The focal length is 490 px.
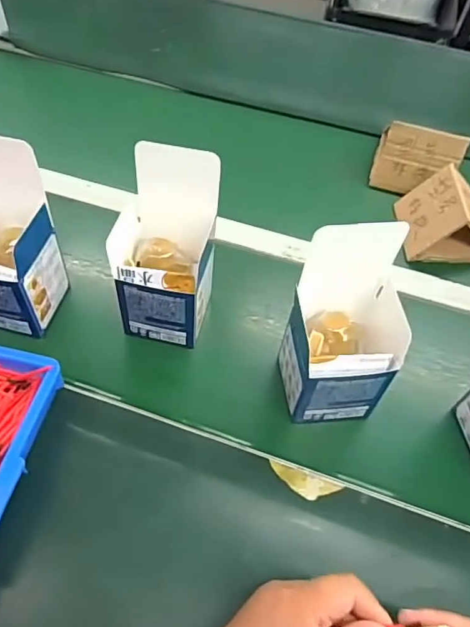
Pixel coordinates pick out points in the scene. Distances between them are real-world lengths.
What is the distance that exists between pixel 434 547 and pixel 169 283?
0.335m

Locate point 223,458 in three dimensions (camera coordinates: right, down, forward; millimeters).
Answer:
(-11, 138, 458)

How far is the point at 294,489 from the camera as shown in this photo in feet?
1.468

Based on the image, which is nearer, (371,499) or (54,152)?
(371,499)

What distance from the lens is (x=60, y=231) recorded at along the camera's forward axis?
685 mm

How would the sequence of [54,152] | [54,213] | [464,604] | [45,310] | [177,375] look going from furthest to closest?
[54,152] > [54,213] > [177,375] > [45,310] > [464,604]

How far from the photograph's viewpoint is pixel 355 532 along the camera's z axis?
428mm

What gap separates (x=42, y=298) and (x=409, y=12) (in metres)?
2.348

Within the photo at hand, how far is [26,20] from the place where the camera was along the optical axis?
2.933ft

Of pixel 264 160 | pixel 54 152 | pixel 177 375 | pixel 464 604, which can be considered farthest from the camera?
pixel 54 152

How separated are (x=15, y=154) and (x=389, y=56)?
0.817 meters

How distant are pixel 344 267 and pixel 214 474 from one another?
230mm

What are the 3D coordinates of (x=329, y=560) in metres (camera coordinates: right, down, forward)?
(0.081, 0.212, 0.414)

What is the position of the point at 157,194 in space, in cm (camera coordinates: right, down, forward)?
(-7.6, -11.3, 48.1)

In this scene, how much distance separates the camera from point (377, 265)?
462mm

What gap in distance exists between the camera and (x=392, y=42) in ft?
3.382

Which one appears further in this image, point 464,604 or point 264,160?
point 264,160

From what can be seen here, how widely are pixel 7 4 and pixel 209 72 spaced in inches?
14.56

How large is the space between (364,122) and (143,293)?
25.29 inches

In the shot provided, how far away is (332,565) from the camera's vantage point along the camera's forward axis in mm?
411

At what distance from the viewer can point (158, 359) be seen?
58.5cm

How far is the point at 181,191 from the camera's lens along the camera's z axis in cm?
47.3

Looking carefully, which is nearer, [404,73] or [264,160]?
[264,160]
